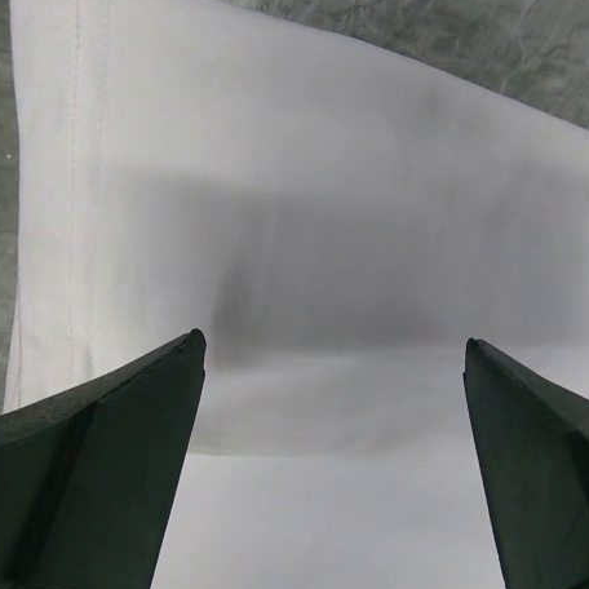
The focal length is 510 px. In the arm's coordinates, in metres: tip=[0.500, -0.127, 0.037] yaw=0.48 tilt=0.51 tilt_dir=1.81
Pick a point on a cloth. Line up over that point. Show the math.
Cloth: at (296, 193)
Spot straight below the gripper: (327, 316)
Offset right in the image ≈ -0.009 m
Offset up in the image ≈ 0.041 m
Image right, in the arm's axes = (cos(yaw), sin(yaw)) = (cos(0.48), sin(0.48)) = (0.887, 0.462)
Image up, in the arm's axes = (-sin(yaw), cos(yaw)) = (-0.462, 0.887)
Move = offset right · image right + offset up · image up = -0.009 · (0.887, 0.462) + 0.041 · (-0.462, 0.887) = (-0.027, 0.032) m
Goal = tip + move = (0.500, -0.127) + (-0.027, 0.032) = (0.473, -0.095) m
Distance to move = √((-0.027)² + 0.032²) = 0.042 m
Already lined up (within 0.02 m)? 0.042 ≥ 0.02, so no
